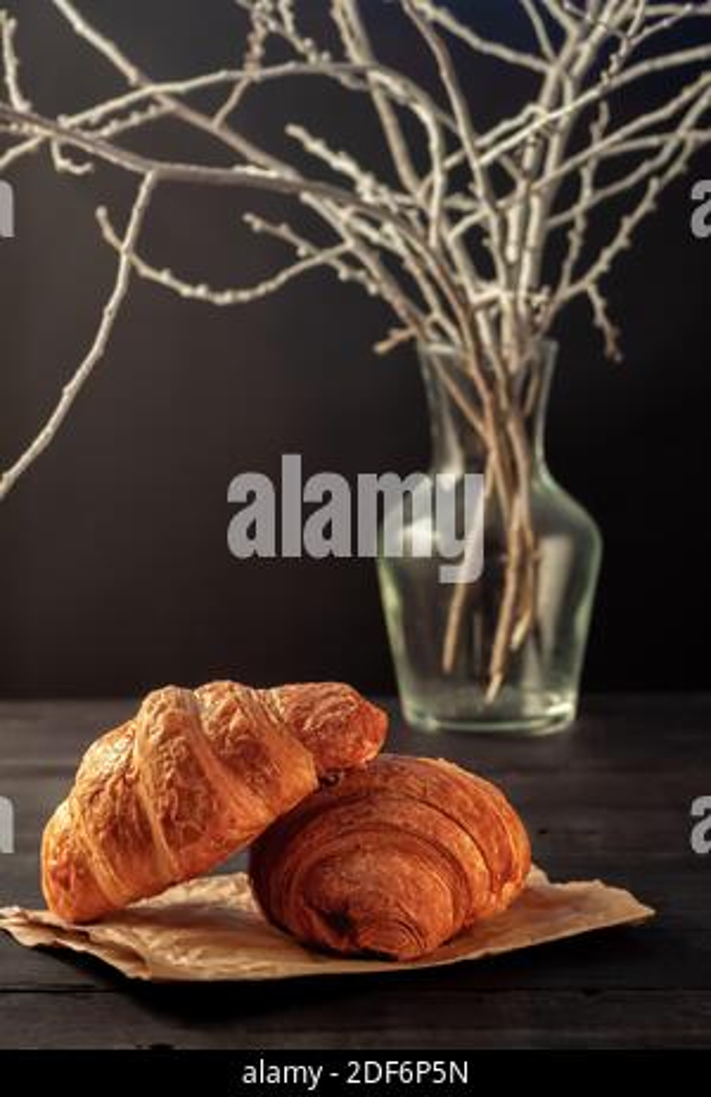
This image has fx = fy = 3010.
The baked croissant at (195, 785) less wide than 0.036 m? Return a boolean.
False
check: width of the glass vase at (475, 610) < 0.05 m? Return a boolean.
False
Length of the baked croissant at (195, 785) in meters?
0.13
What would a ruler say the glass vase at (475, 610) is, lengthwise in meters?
0.20
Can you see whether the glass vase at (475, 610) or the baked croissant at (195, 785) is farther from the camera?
glass vase
